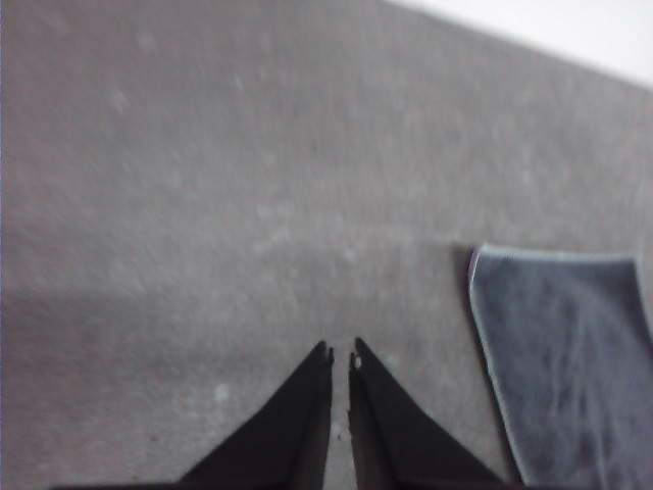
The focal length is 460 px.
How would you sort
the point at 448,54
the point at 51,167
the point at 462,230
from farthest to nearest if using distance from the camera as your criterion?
the point at 448,54, the point at 462,230, the point at 51,167

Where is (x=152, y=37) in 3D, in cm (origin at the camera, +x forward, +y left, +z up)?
(39.9, 16.0, 17.7)

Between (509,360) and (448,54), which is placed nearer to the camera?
(509,360)

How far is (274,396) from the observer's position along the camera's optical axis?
9.5 cm

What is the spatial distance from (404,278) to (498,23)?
0.48m

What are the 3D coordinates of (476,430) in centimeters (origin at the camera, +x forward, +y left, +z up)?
(34.5, -10.2, -13.8)

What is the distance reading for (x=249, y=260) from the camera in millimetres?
335

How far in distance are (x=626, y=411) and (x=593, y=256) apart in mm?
161

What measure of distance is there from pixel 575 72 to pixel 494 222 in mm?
435

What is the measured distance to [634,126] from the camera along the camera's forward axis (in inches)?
29.22

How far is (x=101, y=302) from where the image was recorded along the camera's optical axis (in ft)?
0.92

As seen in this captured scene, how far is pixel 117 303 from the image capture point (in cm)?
28.3

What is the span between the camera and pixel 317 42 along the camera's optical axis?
493mm

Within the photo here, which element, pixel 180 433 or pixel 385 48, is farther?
pixel 385 48

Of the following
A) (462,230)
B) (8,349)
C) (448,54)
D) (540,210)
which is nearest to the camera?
(8,349)

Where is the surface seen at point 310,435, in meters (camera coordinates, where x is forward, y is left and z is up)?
(0.082, 0.005, -0.034)

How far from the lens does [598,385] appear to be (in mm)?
418

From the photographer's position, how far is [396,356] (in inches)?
13.68

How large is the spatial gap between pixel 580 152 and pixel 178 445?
594mm

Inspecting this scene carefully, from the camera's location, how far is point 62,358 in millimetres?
257

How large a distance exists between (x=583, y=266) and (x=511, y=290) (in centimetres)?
10.9

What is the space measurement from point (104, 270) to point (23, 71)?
165 millimetres

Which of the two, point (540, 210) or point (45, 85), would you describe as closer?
point (45, 85)
